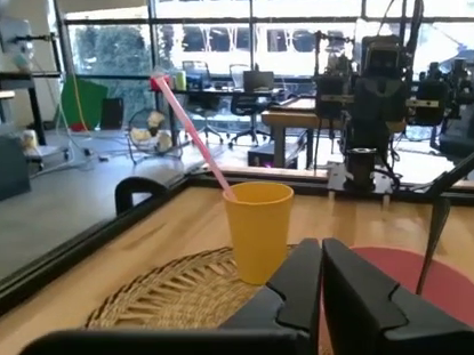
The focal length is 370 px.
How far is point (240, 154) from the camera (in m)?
3.72
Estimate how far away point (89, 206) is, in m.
2.99
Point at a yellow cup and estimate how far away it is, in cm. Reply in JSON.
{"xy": [258, 214], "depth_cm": 39.0}
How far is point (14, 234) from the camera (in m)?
2.46
